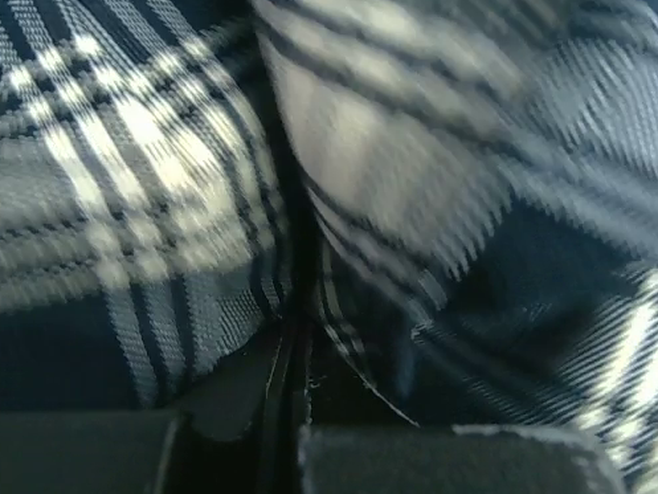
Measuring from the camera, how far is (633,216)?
0.078 m

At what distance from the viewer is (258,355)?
9.5cm

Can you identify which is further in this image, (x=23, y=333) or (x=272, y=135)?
(x=272, y=135)

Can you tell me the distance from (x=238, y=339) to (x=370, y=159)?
43 mm

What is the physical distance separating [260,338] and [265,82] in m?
0.050

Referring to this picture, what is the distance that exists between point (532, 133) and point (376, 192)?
0.026 metres

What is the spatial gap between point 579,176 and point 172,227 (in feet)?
0.211

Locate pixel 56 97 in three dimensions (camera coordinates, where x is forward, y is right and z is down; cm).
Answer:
(8.0, -4.3, -2.3)

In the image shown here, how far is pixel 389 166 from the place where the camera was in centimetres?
8.4

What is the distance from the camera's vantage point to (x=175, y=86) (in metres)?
0.087

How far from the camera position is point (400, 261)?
8.7 centimetres

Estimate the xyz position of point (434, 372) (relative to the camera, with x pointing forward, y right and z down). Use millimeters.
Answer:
(86, 17, 21)

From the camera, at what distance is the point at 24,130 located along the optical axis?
0.257 feet

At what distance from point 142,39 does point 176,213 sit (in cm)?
3.0

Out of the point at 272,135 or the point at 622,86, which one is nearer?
the point at 622,86

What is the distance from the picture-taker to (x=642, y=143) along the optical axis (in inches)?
3.05

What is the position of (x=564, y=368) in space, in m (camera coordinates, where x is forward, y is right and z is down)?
(0.080, 0.036, 0.019)

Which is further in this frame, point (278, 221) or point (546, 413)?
point (278, 221)

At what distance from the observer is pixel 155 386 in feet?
0.274

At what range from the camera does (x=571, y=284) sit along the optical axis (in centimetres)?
7.9
